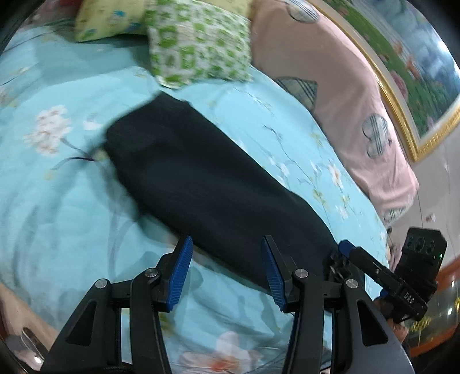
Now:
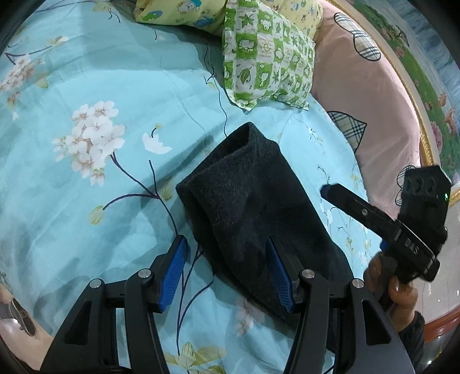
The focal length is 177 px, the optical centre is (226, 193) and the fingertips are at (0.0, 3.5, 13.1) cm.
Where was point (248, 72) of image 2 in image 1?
[173, 57]
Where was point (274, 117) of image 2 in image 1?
[207, 90]
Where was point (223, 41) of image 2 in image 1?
[148, 38]
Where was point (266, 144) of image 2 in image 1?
[173, 102]
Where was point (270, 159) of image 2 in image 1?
[176, 112]
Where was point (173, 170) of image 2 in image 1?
[103, 138]
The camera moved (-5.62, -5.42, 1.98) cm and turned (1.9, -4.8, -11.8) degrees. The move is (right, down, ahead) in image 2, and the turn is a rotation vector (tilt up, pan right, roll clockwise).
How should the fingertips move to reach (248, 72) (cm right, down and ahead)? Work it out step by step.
Match in image 1: (173, 57)
Lens distortion: too large to triangulate
Estimated depth: about 21.7 cm
Right of the camera: about 3.4 cm
Down from the camera: about -17.8 cm
Offset = (right, down, depth) - fingertips = (3.4, -17.8, 21.7) - (0.0, 3.5, 13.1) = (3.4, -21.3, 8.6) cm
If I closed now, would that point be between the fingertips? no
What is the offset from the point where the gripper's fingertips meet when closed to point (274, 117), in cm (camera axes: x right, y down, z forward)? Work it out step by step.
Match in image 1: (207, 90)
Lens distortion: too large to triangulate
Estimated depth: about 28.9 cm
Right of the camera: about 8.7 cm
Down from the camera: about -13.6 cm
Offset = (right, down, depth) - fingertips = (8.7, -13.6, 28.9) - (0.0, 3.5, 13.1) = (8.7, -17.1, 15.8) cm
If I closed now, would that point be between the fingertips? no
